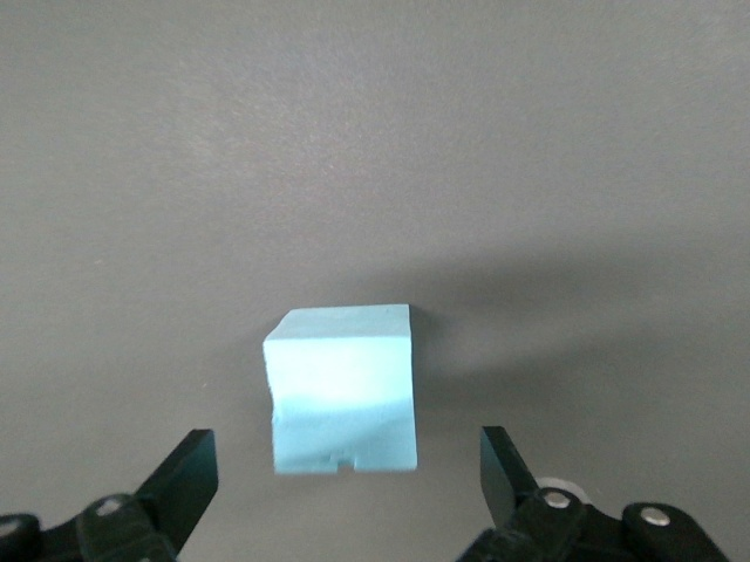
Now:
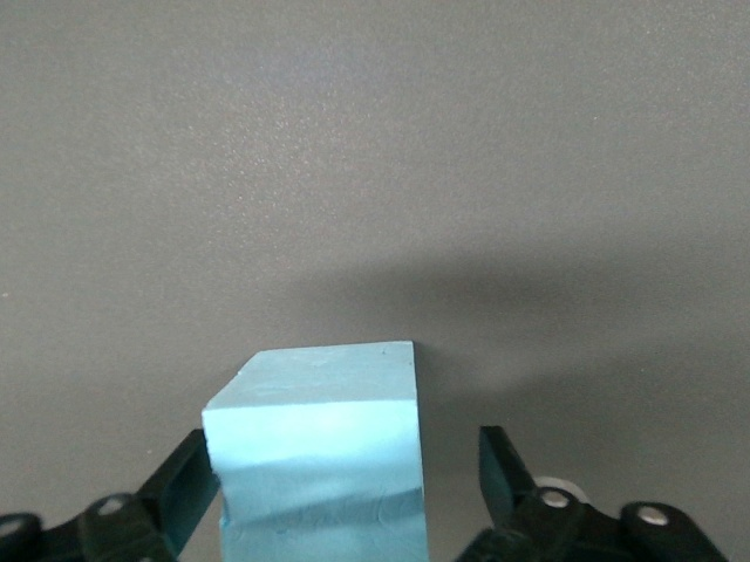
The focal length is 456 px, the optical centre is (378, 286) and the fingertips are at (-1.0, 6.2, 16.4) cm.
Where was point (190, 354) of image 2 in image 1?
[239, 310]
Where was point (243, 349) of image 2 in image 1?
[280, 307]
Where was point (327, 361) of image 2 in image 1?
[345, 315]
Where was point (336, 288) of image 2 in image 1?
[352, 264]
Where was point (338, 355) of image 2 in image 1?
[353, 312]
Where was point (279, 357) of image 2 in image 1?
[309, 313]
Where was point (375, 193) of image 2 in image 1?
[383, 192]
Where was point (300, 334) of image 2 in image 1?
[324, 297]
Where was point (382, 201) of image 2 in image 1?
[388, 198]
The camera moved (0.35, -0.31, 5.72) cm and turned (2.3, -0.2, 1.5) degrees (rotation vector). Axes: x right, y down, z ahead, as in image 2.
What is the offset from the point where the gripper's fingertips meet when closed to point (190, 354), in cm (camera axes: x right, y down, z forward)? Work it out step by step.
Match in image 1: (239, 310)
Lens distortion: small
Without the rotation = (239, 310) rotated by (-2.3, 0.2, -1.5) degrees = (241, 332)
Shift in x = 241 − 190 = 51 px
Pixels from centre = 241 − 378 = -137 px
Depth = (focal length × move right − pixels from centre × move ahead) ÷ shift = (456 × 0.35 − (-137) × 5.72) ÷ 51 = (159.6 − (-783.64)) ÷ 51 = 943.24 ÷ 51 = 18.5 cm
Right of the camera = (x − centre x) × depth ÷ focal length = (190 − 378) × 18.5 ÷ 456 = -7.6 cm
Down from the camera = (y − centre y) × depth ÷ focal length = (354 − 286) × 18.5 ÷ 456 = 2.8 cm
Offset = (right, down, depth) − fingertips = (-7.6, 2.8, 18.5) − (-1.0, 6.2, 16.4) = (-6.6, -3.4, 2.1) cm
Would the fingertips close on that exact spot? no
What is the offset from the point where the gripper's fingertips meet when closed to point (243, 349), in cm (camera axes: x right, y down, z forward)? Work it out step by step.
Match in image 1: (280, 307)
Lens distortion: small
Without the rotation = (280, 307) rotated by (-2.3, 0.2, -1.5) degrees = (282, 328)
Shift in x = 282 − 243 = 39 px
Pixels from centre = 282 − 378 = -96 px
Depth = (focal length × move right − pixels from centre × move ahead) ÷ shift = (456 × 0.35 − (-96) × 5.72) ÷ 39 = (159.6 − (-549.12)) ÷ 39 = 708.72 ÷ 39 = 18.2 cm
Right of the camera = (x − centre x) × depth ÷ focal length = (243 − 378) × 18.2 ÷ 456 = -5.4 cm
Down from the camera = (y − centre y) × depth ÷ focal length = (349 − 286) × 18.2 ÷ 456 = 2.5 cm
Offset = (right, down, depth) − fingertips = (-5.4, 2.5, 18.2) − (-1.0, 6.2, 16.4) = (-4.4, -3.7, 1.8) cm
Would the fingertips close on that exact spot? no
